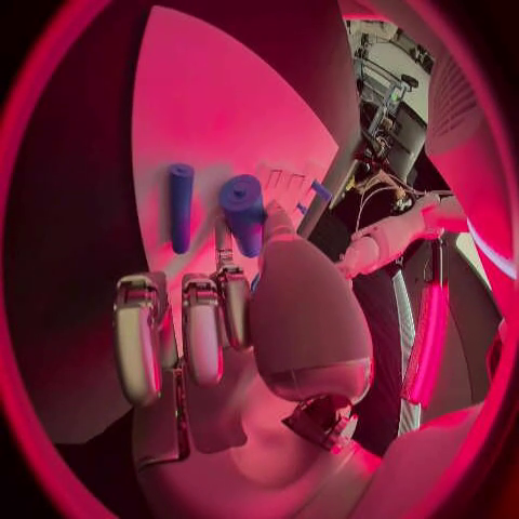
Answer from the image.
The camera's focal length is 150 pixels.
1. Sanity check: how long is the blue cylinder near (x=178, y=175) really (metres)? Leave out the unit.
0.048
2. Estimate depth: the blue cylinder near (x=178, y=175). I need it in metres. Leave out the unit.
0.065
